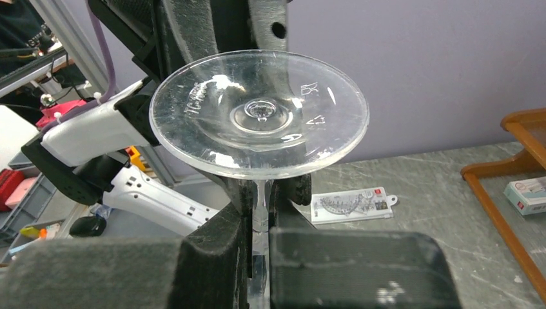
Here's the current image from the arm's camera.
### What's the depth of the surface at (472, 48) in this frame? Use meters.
0.544 m

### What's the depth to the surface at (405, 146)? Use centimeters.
71.4 cm

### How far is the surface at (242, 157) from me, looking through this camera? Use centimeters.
8.4 cm

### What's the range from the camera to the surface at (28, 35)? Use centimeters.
116.3 cm

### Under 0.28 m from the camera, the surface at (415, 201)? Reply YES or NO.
NO

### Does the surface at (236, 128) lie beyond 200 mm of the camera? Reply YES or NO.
NO

